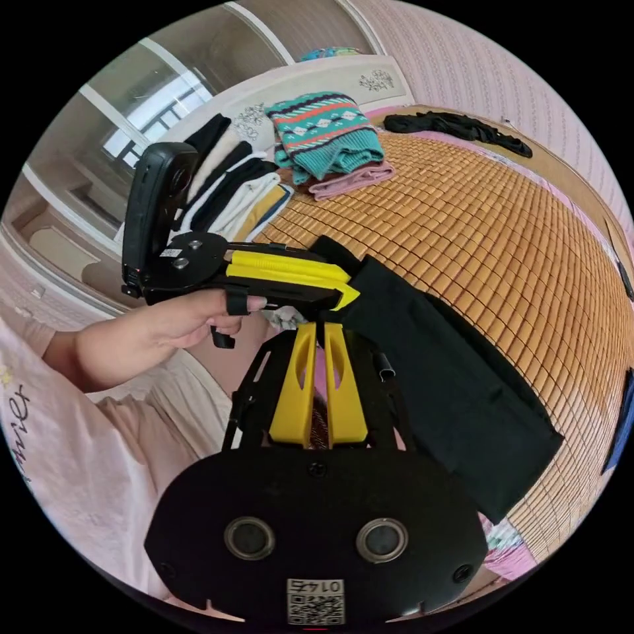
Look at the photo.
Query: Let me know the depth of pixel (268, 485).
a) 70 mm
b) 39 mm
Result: b
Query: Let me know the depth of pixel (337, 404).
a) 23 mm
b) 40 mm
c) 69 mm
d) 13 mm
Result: c
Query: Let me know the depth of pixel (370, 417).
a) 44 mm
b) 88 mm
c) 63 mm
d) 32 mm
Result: c
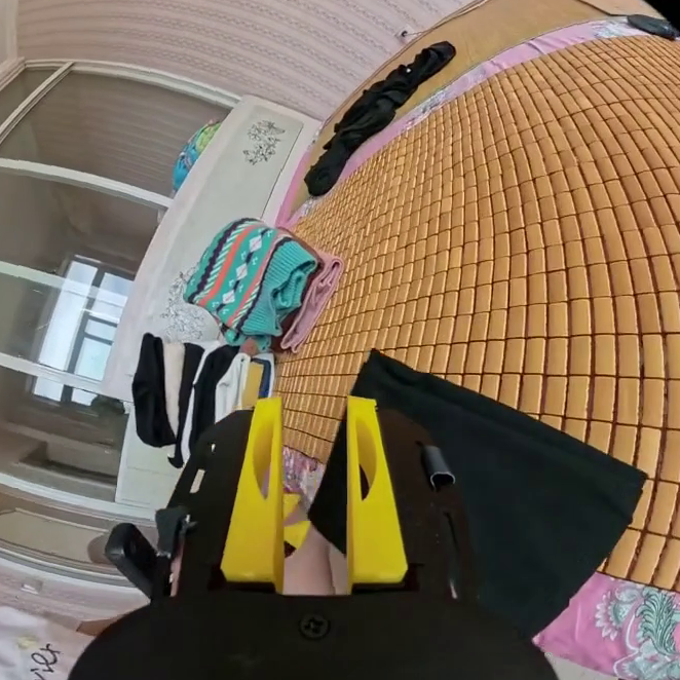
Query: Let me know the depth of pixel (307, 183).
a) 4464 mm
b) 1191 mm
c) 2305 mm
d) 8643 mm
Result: b
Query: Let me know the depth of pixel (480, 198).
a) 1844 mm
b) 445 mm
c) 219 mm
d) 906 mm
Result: b
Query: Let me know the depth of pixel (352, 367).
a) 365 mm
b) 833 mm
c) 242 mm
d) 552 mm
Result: d
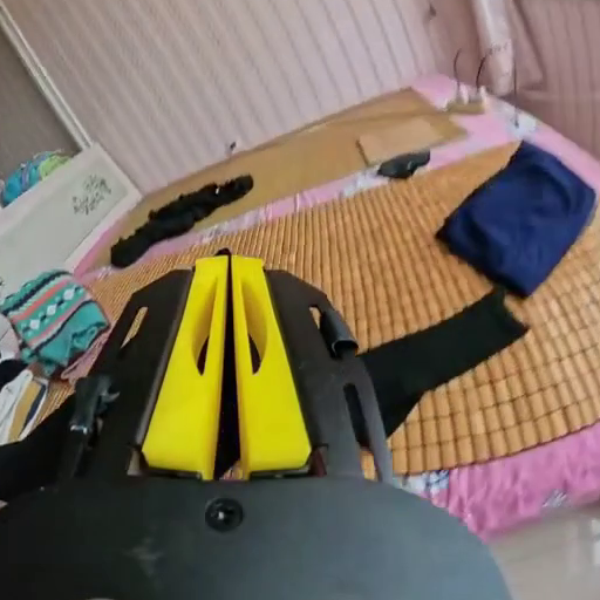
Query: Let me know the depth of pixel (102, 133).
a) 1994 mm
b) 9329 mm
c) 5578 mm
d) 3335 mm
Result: a
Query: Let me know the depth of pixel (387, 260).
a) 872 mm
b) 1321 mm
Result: a
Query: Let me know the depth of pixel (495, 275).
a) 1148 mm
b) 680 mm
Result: b
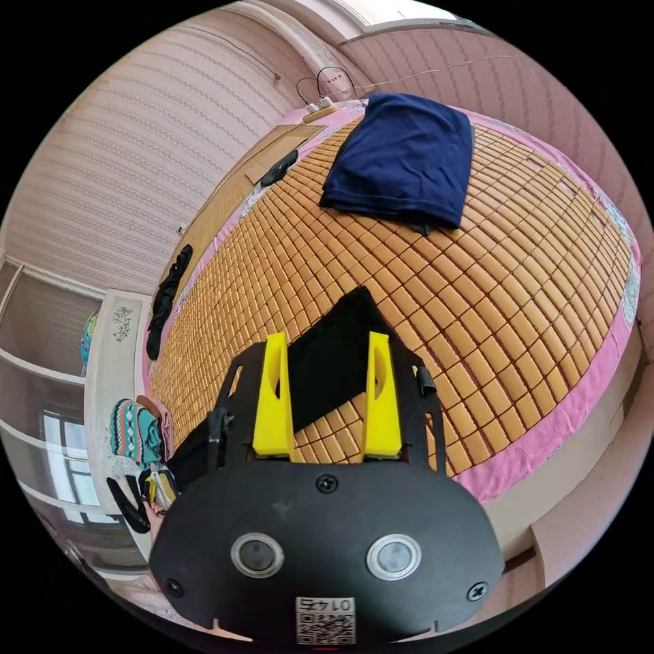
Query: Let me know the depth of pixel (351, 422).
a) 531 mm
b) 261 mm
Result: b
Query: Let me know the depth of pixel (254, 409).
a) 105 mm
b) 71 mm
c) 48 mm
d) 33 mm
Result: b
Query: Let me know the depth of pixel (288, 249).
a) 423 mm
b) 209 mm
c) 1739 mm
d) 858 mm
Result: a
